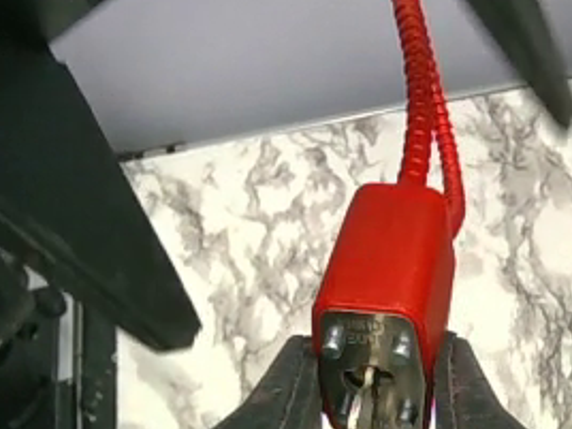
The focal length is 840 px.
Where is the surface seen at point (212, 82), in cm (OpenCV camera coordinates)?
(-6.5, -12.2, 80.3)

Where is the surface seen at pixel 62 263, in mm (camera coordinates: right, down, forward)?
(-41, 9, 166)

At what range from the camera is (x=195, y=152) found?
0.789 m

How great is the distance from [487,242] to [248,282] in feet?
0.630

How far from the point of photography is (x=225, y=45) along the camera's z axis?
2.549 ft

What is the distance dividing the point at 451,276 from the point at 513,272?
1.685 feet

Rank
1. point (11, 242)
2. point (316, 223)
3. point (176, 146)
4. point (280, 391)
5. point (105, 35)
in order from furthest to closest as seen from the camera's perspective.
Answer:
point (176, 146) > point (105, 35) > point (316, 223) > point (11, 242) > point (280, 391)

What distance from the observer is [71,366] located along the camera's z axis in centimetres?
64.3

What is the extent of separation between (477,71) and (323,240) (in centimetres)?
27.1

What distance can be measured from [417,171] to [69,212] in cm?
7.0

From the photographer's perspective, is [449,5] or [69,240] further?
[449,5]

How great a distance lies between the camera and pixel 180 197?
2.460ft

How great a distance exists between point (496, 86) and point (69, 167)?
672 mm

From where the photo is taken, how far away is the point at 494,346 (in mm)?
587

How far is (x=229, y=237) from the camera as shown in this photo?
2.318 feet

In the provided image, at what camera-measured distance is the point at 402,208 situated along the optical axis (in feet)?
0.448

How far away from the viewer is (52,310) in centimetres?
66.0

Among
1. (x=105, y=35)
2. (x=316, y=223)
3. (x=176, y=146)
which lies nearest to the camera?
(x=316, y=223)

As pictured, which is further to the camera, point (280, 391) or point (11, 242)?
point (11, 242)

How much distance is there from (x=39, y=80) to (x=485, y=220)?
1.732 feet

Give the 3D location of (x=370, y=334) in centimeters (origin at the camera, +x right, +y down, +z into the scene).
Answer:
(1.2, 1.7, 12.2)

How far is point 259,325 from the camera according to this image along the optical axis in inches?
25.12

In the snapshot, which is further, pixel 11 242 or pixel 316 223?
pixel 316 223
